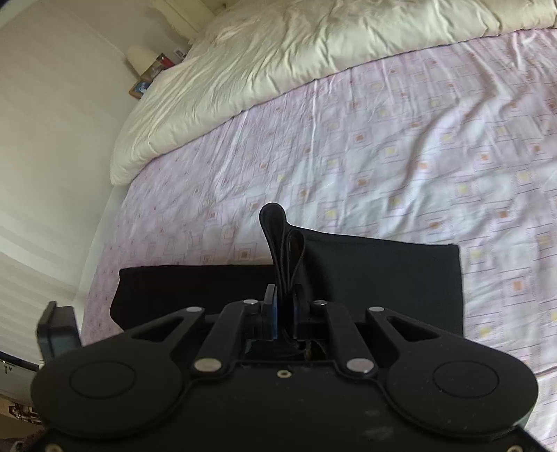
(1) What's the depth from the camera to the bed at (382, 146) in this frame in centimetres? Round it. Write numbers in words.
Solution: Thirty-three centimetres.
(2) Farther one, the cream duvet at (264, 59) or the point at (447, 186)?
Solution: The cream duvet at (264, 59).
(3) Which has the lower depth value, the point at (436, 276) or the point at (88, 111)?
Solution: The point at (436, 276).
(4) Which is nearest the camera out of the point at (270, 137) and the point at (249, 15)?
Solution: The point at (270, 137).
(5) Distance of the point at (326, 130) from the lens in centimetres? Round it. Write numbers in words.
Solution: Forty centimetres.
